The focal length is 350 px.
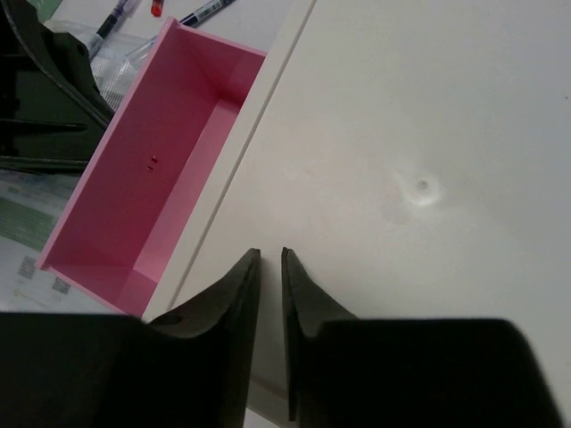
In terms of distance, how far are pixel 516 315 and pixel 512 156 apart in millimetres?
62

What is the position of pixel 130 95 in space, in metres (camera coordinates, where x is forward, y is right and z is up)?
(0.183, -0.082, 0.065)

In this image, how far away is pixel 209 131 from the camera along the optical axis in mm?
251

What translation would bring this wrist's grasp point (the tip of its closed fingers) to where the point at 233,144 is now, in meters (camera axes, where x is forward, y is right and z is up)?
(0.013, -0.018, 0.051)

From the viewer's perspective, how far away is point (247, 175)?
0.159 meters

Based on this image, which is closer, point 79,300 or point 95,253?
point 95,253

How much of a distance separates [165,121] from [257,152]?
84mm

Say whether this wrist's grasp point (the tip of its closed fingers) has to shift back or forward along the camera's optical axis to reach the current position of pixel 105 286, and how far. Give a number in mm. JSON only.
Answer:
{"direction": "forward", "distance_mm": 39}

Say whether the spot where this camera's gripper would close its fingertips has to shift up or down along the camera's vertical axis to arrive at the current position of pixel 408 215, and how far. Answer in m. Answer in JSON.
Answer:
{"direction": "up", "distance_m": 0.018}

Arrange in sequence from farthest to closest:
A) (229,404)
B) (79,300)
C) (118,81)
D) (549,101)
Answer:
(118,81) > (79,300) > (549,101) > (229,404)

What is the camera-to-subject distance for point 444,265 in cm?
13.7

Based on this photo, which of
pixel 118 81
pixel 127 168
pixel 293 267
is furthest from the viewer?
pixel 118 81

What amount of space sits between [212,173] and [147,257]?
11.3 centimetres

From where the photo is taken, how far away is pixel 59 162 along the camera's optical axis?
0.701 ft

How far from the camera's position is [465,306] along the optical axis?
133mm

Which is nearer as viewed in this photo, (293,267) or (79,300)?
(293,267)

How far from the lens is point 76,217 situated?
0.181 meters

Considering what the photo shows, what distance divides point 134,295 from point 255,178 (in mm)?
103

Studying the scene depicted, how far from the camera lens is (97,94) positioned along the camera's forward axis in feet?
0.808

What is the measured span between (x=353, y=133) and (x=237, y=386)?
0.112 metres

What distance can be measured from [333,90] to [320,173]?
0.128 ft

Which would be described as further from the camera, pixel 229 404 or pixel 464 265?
pixel 464 265

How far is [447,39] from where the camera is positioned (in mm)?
153

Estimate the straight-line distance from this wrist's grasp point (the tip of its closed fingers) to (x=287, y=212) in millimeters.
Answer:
21

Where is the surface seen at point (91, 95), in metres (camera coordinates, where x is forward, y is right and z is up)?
(0.239, -0.134, 0.085)

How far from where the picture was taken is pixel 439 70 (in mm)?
150

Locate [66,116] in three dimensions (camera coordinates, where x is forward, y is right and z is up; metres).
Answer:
(0.211, -0.134, 0.063)
